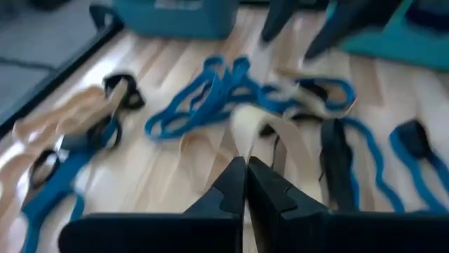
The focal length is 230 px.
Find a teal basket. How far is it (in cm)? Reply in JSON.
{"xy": [178, 18], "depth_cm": 44.2}
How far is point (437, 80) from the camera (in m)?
0.364
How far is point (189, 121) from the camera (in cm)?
29.7
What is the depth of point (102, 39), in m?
0.490
